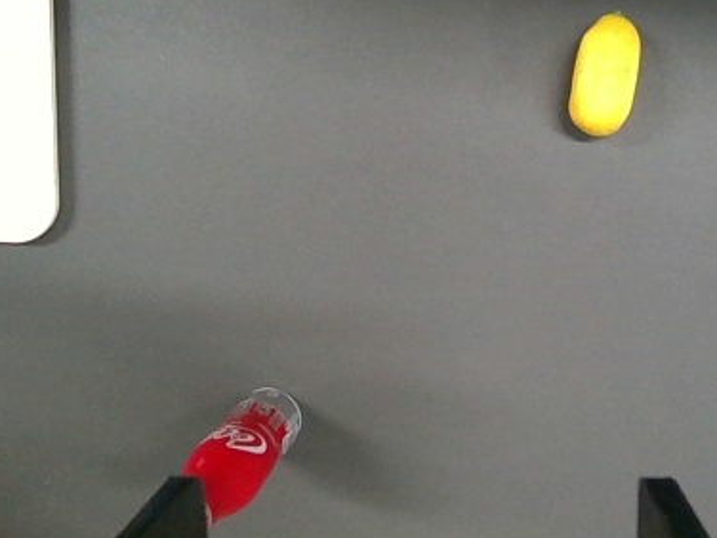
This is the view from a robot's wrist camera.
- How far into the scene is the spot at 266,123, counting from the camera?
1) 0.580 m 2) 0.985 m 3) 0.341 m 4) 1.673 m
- 1
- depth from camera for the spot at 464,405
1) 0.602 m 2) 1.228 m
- 1
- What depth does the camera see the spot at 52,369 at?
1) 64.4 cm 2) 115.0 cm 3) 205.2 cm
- 1
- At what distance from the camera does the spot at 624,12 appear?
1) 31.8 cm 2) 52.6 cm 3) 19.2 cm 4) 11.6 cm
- 2
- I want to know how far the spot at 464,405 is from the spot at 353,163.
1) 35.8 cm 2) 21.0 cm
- 2
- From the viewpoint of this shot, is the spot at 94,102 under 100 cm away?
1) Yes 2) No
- 1
